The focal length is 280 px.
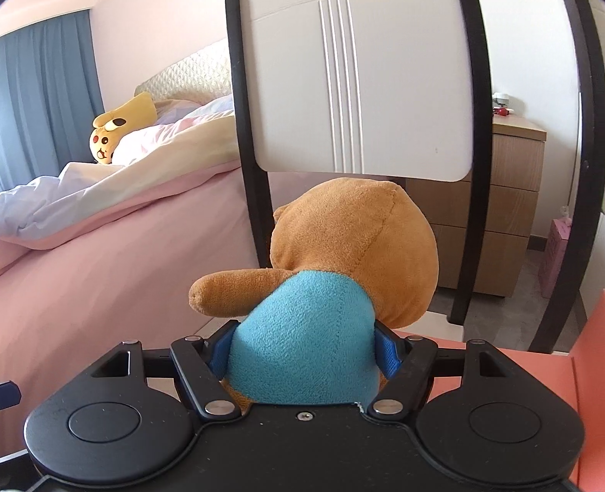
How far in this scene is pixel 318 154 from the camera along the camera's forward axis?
1.159ft

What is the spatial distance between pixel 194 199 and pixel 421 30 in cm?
37.6

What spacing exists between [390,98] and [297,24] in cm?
15.7

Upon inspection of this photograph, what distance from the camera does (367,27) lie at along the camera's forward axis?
245 mm

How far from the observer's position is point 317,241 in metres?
0.151

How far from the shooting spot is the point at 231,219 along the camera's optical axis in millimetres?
427

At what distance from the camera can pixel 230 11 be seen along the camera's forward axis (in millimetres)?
308

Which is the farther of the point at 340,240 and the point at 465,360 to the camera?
the point at 340,240

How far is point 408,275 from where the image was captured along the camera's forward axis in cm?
15.0

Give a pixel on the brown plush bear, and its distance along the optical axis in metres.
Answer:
(352,242), 0.145 metres

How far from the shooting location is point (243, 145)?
1.313 ft

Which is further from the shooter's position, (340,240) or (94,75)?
(94,75)

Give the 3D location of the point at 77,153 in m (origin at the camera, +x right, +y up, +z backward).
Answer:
(-2.234, 0.937, -2.080)

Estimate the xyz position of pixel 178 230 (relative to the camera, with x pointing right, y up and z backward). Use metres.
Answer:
(-0.170, 0.023, -0.369)

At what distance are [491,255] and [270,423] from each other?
2.936 ft

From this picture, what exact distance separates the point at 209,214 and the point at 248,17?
0.303m

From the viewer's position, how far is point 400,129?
285mm
